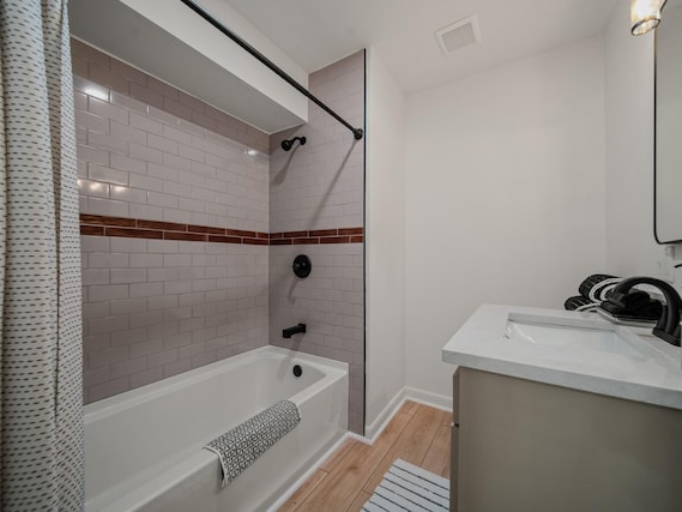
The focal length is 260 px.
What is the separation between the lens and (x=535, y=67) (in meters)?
1.65

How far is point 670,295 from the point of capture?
2.33 ft

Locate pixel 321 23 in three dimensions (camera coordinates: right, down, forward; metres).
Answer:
(-0.10, -1.33, 1.51)

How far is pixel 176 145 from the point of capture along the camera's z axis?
5.27ft

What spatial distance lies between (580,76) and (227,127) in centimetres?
226

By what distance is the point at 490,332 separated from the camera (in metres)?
0.83

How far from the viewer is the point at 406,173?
2105 millimetres

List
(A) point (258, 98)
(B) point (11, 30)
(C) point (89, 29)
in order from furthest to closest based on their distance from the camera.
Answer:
(A) point (258, 98) > (C) point (89, 29) > (B) point (11, 30)

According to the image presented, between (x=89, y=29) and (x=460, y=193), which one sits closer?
(x=89, y=29)

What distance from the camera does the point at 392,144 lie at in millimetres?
1927

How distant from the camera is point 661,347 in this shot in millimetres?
675

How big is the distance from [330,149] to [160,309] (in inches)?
56.2

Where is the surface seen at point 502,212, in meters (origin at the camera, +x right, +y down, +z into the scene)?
(1.10, -0.29, 1.73)

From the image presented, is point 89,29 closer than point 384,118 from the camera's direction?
Yes

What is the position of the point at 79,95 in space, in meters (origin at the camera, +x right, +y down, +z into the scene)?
(-1.19, -0.73, 1.27)

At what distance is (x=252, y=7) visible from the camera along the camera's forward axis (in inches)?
56.8

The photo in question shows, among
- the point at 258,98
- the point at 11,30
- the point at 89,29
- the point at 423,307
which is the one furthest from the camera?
the point at 423,307

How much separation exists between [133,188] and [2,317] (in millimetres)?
995

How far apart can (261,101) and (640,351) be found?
2050 millimetres

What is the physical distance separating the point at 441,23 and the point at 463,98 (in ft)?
1.81

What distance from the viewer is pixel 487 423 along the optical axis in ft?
2.09

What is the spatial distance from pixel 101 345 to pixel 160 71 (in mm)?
1451

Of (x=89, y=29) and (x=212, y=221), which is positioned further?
(x=212, y=221)
